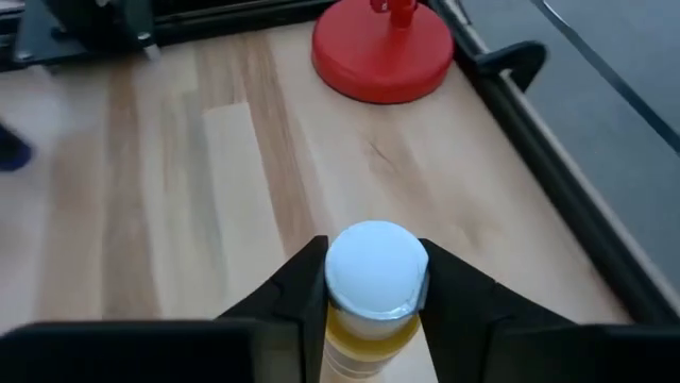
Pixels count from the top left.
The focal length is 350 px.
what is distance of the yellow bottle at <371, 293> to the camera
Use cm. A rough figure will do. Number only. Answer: 8
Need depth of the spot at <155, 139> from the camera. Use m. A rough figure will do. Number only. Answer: 0.31
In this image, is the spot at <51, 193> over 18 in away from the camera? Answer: No
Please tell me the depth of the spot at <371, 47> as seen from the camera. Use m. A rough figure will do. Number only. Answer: 0.34
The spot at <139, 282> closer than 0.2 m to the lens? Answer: No
